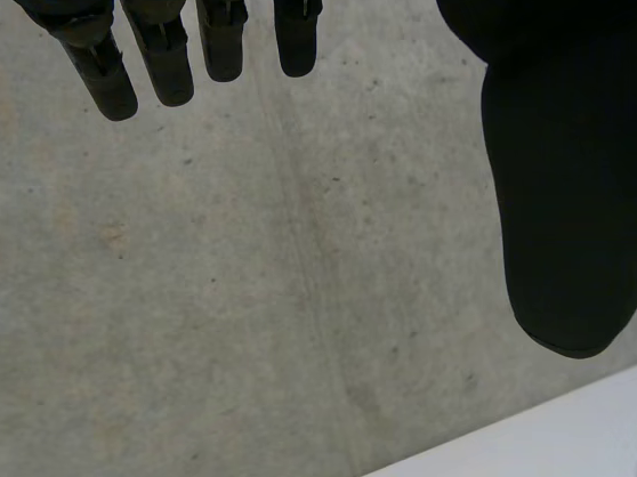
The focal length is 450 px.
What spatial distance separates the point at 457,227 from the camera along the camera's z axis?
731 millimetres

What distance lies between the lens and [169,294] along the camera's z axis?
0.592 metres

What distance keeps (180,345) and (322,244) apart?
24.1 cm

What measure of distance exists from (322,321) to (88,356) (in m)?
0.309

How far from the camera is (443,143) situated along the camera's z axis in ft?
2.467

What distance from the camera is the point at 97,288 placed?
57.0 cm

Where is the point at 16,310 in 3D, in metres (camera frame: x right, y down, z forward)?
(-0.371, 0.089, 0.541)

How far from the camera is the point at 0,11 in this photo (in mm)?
594

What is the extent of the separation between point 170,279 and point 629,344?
31.03 inches

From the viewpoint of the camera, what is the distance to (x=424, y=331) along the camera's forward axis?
685mm

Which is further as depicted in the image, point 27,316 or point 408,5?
point 408,5

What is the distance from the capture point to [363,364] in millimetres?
650

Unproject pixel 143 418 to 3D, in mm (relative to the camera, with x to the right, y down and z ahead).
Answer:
(-222, 228, 559)

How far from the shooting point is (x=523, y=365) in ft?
2.377

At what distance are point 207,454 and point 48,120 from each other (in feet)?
1.597

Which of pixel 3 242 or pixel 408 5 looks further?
pixel 408 5

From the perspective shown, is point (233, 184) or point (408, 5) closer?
point (233, 184)
